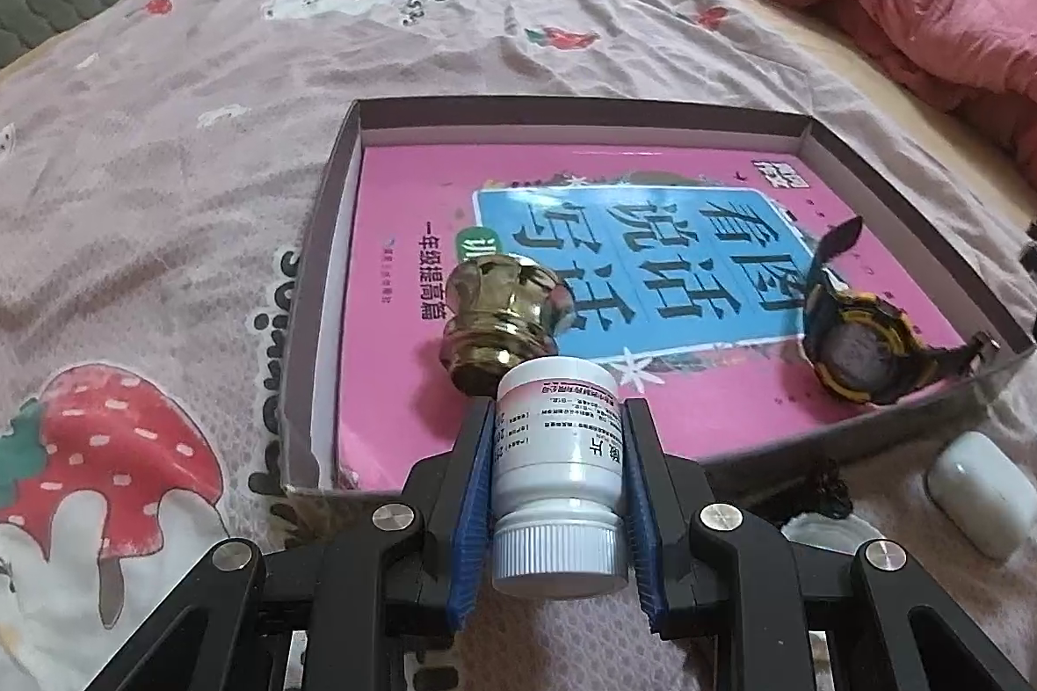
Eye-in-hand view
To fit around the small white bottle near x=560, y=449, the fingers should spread 0.024 m.
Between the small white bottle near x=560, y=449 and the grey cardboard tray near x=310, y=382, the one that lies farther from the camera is the grey cardboard tray.
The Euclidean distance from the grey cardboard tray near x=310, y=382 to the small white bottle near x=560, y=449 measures 0.095 m.
